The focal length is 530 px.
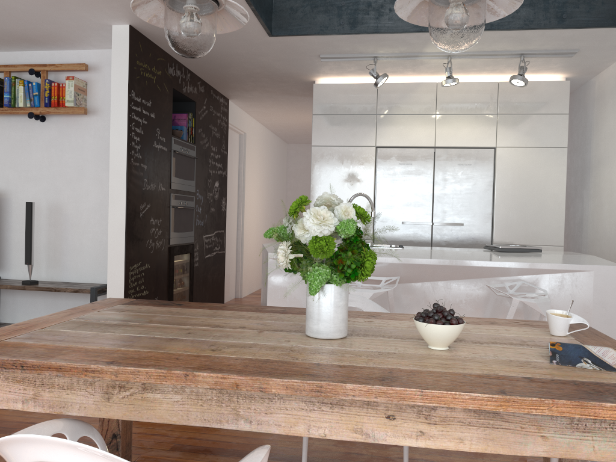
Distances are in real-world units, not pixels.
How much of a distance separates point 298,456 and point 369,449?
35 centimetres

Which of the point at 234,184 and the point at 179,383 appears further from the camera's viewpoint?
the point at 234,184

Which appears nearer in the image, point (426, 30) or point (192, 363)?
point (192, 363)

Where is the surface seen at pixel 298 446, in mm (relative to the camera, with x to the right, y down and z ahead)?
(-48, 1036, 2570)

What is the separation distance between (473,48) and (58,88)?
344cm

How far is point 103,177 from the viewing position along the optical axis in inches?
182

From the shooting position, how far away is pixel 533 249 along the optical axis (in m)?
3.69

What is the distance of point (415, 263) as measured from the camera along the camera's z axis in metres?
3.28

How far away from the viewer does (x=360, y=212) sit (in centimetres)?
163

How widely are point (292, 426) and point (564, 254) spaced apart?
2967mm

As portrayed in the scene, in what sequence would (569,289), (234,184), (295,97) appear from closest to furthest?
(569,289)
(295,97)
(234,184)

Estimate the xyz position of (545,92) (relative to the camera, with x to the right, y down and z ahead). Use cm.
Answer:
(221, -128, 496)

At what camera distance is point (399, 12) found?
65.6 inches

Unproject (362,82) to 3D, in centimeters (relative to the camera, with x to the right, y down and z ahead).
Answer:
(55, -149, 536)

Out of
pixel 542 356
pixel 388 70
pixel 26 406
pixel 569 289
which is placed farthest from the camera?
pixel 388 70

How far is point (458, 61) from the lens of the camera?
464cm

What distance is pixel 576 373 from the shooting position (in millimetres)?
1303

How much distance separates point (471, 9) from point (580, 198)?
441cm

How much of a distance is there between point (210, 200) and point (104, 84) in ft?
5.56

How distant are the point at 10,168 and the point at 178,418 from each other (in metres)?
4.29

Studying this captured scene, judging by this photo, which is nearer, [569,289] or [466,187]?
[569,289]

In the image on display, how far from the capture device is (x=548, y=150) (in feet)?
16.3

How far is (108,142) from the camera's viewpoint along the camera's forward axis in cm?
460
